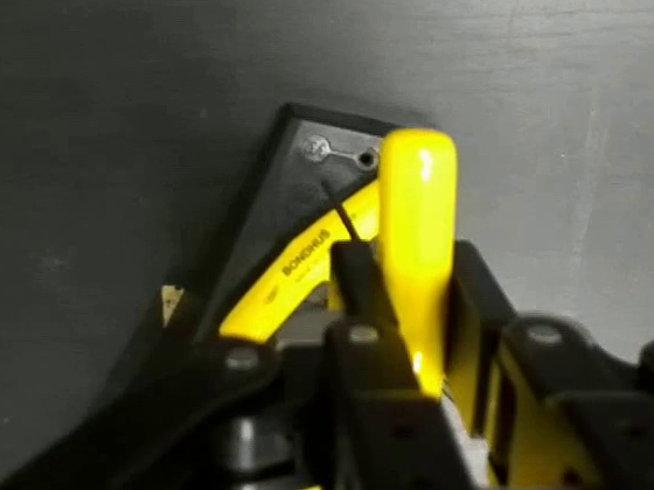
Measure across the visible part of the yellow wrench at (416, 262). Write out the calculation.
True size ≈ 1.3 cm
Edges: (377, 260), (451, 264)
Size in the image = √((451 − 377)² + (264 − 260)²) = 74 px
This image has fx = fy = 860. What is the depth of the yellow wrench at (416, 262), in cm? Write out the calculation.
Distance from the camera = focal length × true size ÷ size in the image = 860 × 1.3 ÷ 74 = 15.1 cm
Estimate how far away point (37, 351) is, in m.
0.31
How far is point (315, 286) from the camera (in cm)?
27.4
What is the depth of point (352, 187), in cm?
28.3
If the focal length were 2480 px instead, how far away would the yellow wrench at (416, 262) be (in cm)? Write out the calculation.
Distance from the camera = focal length × true size ÷ size in the image = 2480 × 1.3 ÷ 74 = 43.6 cm
